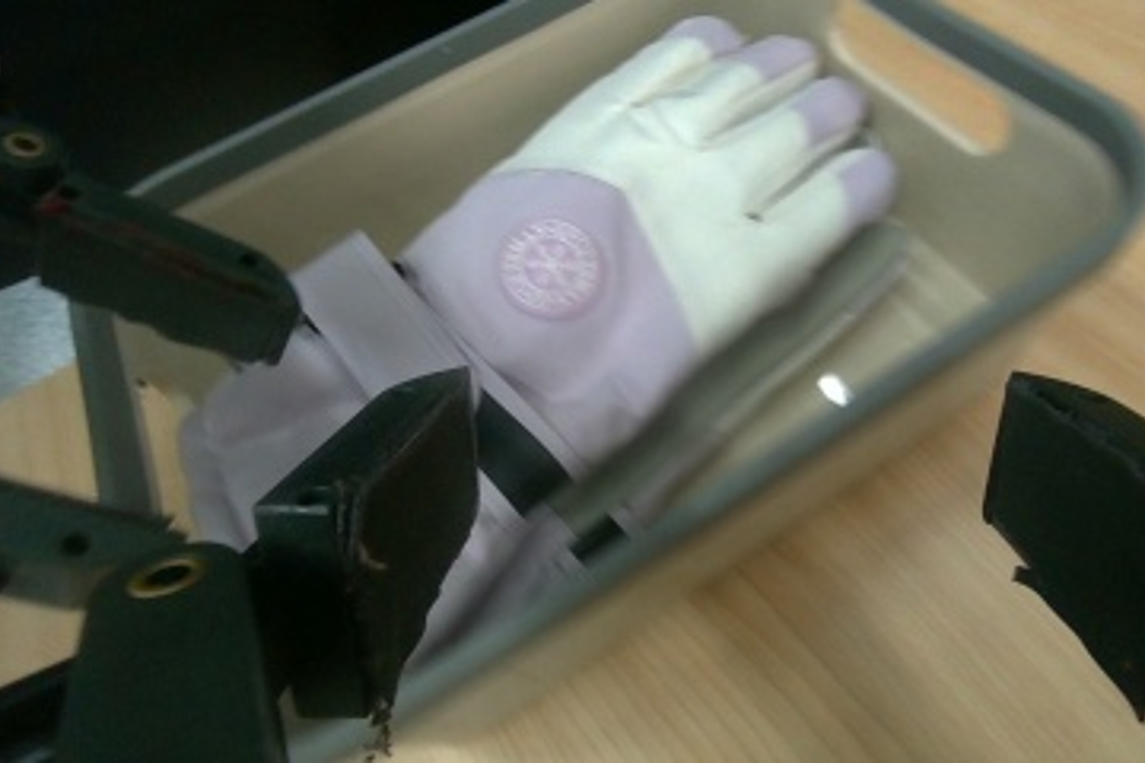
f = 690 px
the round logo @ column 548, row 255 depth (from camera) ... 19.6 cm
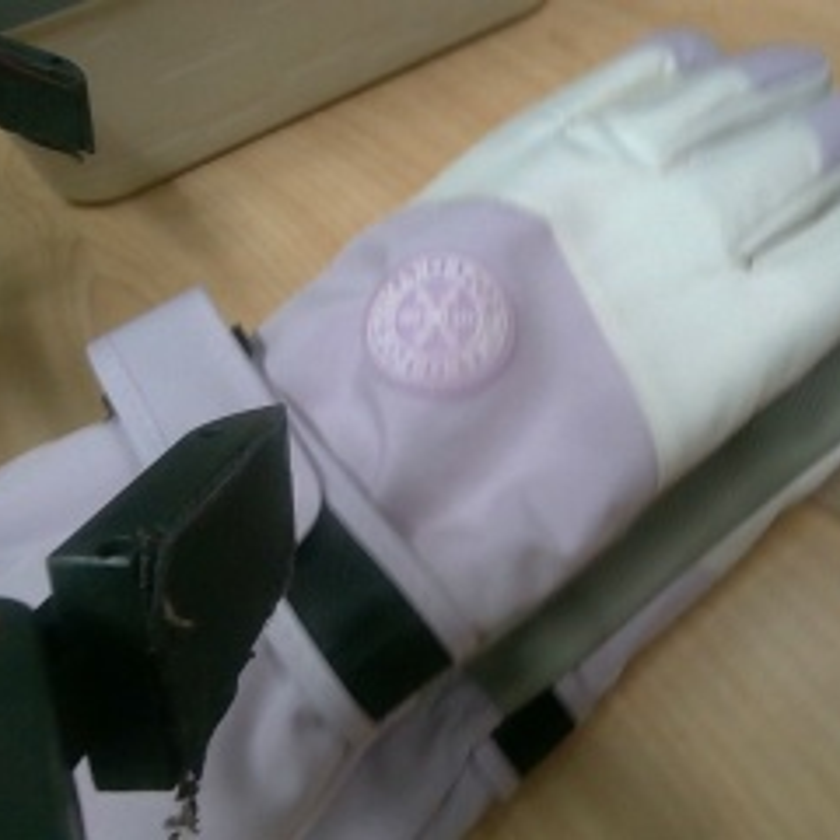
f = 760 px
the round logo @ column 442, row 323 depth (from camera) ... 14.4 cm
